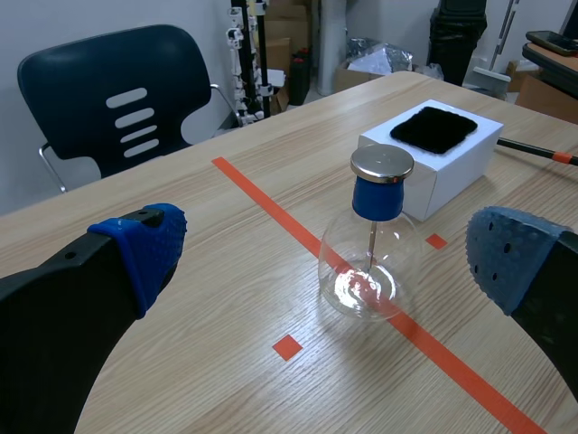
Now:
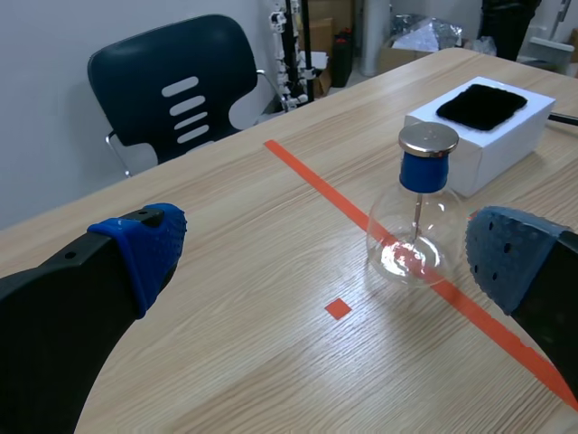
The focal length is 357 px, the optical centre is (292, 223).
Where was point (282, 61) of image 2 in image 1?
[239, 77]
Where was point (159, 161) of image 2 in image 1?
[102, 175]
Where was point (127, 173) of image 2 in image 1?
[63, 188]
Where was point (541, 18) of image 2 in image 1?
[482, 50]
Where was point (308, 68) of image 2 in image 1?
[264, 85]
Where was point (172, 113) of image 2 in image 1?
[117, 125]
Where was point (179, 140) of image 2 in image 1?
[126, 154]
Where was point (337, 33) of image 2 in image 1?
[294, 52]
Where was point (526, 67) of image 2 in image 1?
[473, 92]
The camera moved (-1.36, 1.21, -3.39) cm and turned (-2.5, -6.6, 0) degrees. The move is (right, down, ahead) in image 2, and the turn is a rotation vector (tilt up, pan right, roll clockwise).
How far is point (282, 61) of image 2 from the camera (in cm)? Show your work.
In image 1: (239, 77)
Lens distortion: small
With the camera's turn undone = (239, 77) rotated by (2.5, 6.6, 0) degrees = (280, 60)
Parallax in x = 280 − 282 = -2 px, too small to triangulate
Depth by eye ≈ 188.5 cm
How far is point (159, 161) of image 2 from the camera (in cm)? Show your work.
In image 1: (102, 175)
Lens distortion: small
With the camera's turn undone = (102, 175) rotated by (2.5, 6.6, 0) degrees = (151, 162)
Parallax in x = 151 − 159 = -8 px, too small to triangulate
Depth by eye ≈ 107.6 cm
